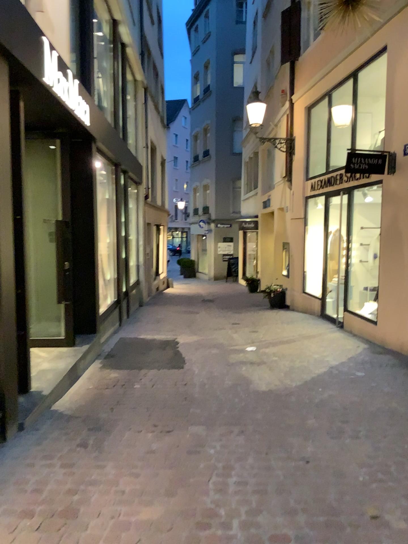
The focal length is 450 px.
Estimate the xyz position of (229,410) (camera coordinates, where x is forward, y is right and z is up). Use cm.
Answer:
(399, 23, -127)

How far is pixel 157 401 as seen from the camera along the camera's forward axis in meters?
4.20

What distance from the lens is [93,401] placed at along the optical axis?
13.6 feet

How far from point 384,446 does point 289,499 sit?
104cm

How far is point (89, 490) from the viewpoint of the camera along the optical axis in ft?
8.36

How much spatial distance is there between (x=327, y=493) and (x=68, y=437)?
183cm

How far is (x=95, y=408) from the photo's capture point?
13.1 feet

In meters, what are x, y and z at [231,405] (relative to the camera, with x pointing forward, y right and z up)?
(4.11, 0.26, -1.27)

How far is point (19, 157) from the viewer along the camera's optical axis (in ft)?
10.7

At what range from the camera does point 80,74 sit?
4805 mm

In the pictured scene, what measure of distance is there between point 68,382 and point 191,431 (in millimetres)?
1664

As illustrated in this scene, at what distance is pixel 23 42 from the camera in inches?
127

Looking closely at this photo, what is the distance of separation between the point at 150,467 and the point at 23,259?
1721 mm

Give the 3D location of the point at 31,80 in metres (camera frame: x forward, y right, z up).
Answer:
(3.57, -1.35, 1.46)

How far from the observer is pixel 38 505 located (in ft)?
7.90

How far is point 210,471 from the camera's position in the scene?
2795 millimetres
